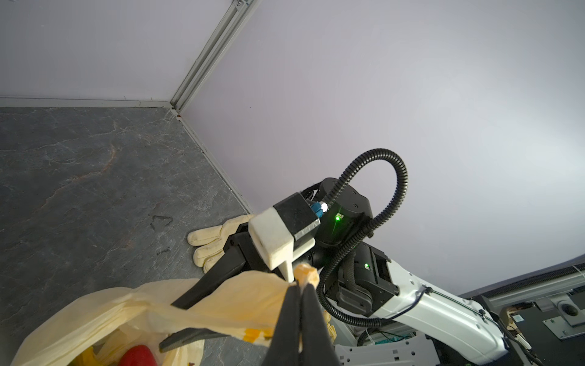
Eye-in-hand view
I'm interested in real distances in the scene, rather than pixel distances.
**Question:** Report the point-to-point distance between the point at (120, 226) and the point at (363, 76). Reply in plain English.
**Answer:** I'd say 0.632 metres.

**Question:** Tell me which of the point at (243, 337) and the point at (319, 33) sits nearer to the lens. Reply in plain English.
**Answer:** That's the point at (243, 337).

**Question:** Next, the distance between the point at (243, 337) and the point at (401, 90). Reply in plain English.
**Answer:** Just about 0.590 metres.

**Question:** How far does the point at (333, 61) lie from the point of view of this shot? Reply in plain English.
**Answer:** Somewhere near 0.552 metres.

